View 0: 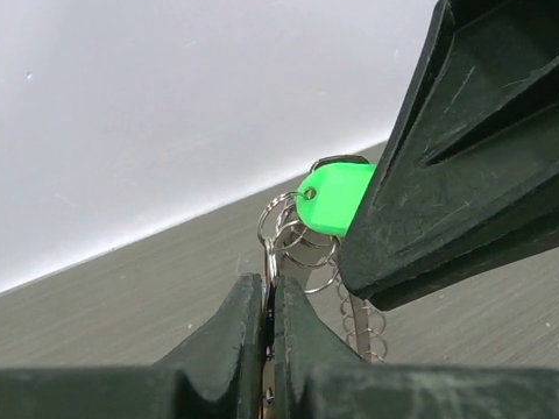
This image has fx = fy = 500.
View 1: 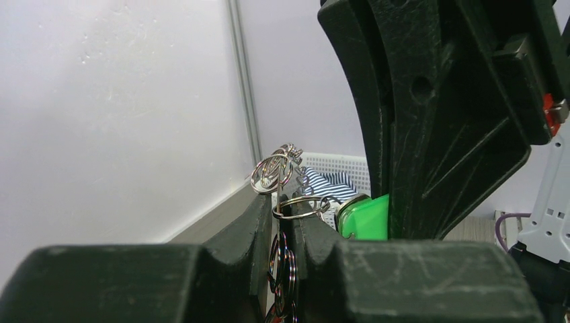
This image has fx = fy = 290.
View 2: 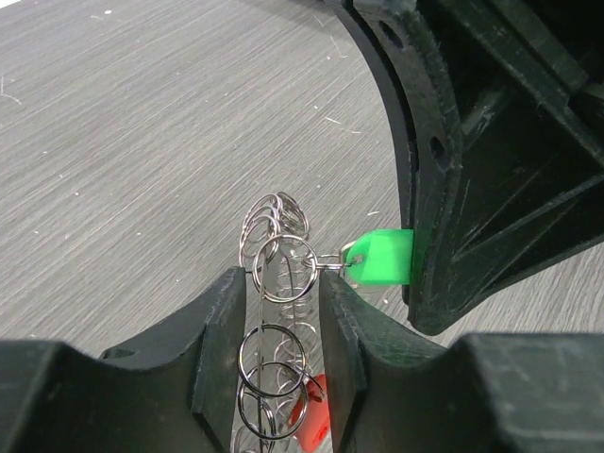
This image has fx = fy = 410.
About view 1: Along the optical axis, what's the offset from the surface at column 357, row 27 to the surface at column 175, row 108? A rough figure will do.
From the camera, the surface at column 175, row 108 is more distant than the surface at column 357, row 27 by 65 centimetres.
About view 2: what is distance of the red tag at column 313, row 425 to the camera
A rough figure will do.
From where the picture was taken, the red tag at column 313, row 425 is about 22 centimetres away.
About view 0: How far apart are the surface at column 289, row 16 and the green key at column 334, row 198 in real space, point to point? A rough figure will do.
A string stretched from the surface at column 289, row 16 to the green key at column 334, row 198 would measure 60 centimetres.
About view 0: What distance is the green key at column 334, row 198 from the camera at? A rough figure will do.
The camera sees the green key at column 334, row 198 at a depth of 14 centimetres.
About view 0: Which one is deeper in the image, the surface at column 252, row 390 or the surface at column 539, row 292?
Of the two, the surface at column 539, row 292 and the surface at column 252, row 390, the farther is the surface at column 539, row 292.
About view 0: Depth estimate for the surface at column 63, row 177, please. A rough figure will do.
The surface at column 63, row 177 has a depth from the camera of 63 centimetres.
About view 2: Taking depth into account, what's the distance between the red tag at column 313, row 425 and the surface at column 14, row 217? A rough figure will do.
Measured in 3D, the distance from the red tag at column 313, row 425 to the surface at column 14, row 217 is 27 centimetres.
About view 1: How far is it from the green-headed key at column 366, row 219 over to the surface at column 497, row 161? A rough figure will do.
A string stretched from the green-headed key at column 366, row 219 to the surface at column 497, row 161 would measure 7 centimetres.
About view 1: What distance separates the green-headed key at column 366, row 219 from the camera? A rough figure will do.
The camera sees the green-headed key at column 366, row 219 at a depth of 12 centimetres.
